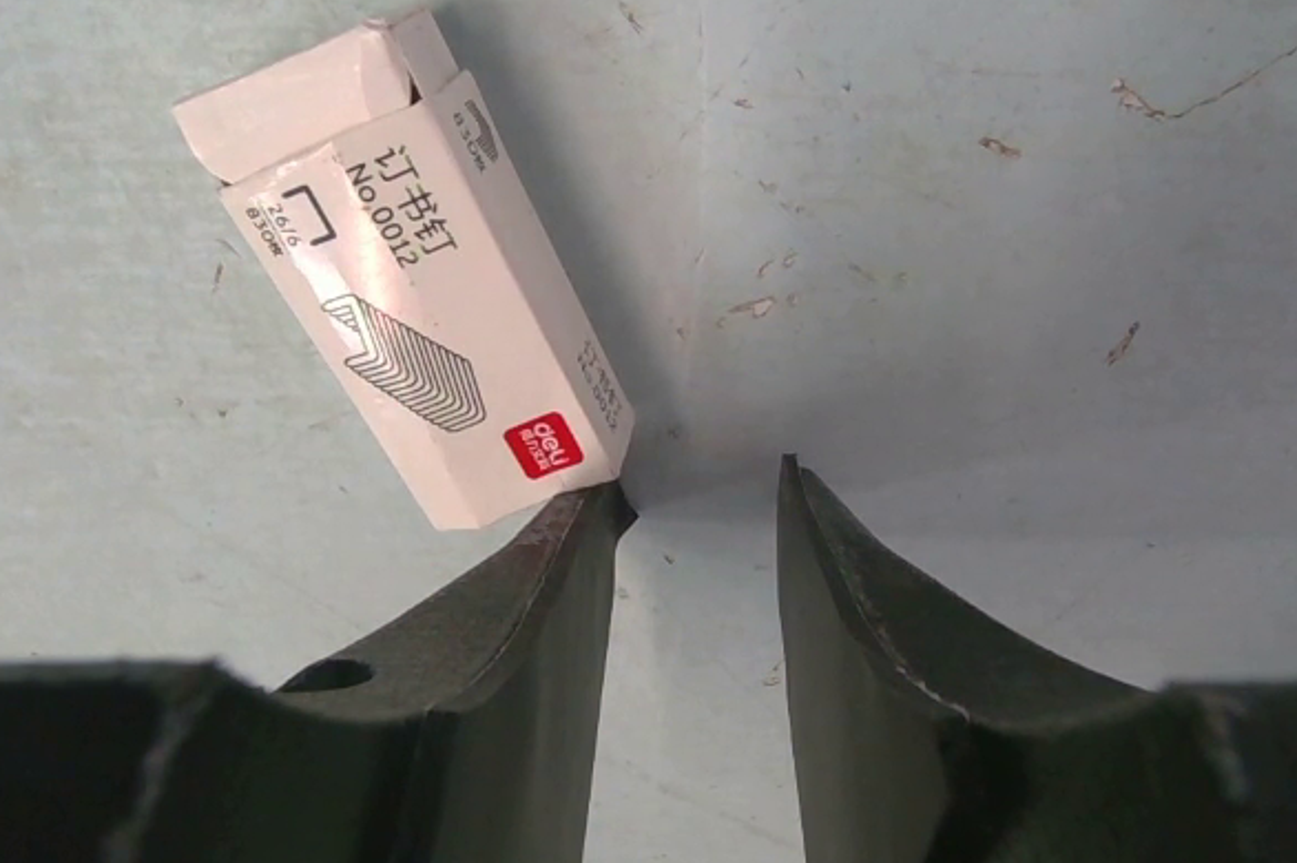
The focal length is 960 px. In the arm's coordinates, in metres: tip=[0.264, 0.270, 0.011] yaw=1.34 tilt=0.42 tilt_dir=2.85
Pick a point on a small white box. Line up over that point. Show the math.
Small white box: pixel (372, 195)
Spot straight below the gripper: (692, 475)
Error right in the image ≈ -0.037 m
Error up in the image ≈ 0.052 m
Image right, in the arm's axes = (cos(yaw), sin(yaw)) = (cos(1.34), sin(1.34)) = (0.229, 0.973)
Image up, in the arm's axes = (-sin(yaw), cos(yaw)) = (-0.973, 0.229)
Move = error right × image right + error up × image up = -0.037 × (0.229, 0.973) + 0.052 × (-0.973, 0.229) = (-0.059, -0.024) m
Goal = tip + move = (0.264, 0.270) + (-0.059, -0.024) = (0.205, 0.246) m
Length of the move = √((-0.059)² + (-0.024)²) = 0.064 m
Lined up before the move (within 0.02 m)? 0.064 ≥ 0.02, so no
